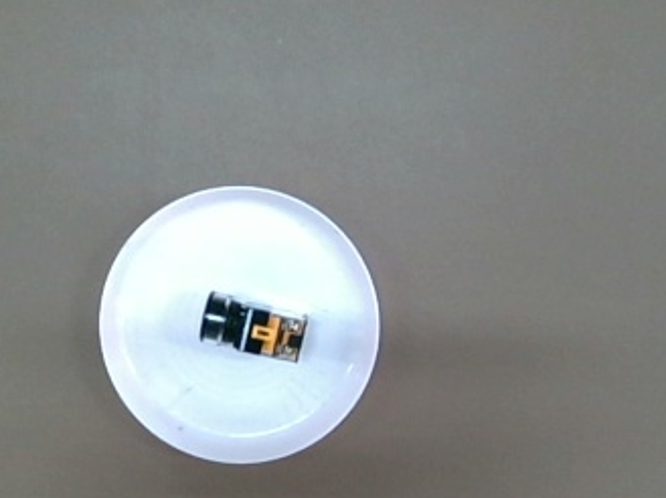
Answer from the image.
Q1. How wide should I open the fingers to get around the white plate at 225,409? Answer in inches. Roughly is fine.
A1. Approximately 7 in.

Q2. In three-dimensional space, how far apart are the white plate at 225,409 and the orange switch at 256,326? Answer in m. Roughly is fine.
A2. Approximately 0.08 m.

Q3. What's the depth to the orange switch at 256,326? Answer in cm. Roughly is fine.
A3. Approximately 50 cm.

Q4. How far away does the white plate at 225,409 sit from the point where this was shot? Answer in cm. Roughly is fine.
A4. Approximately 55 cm.

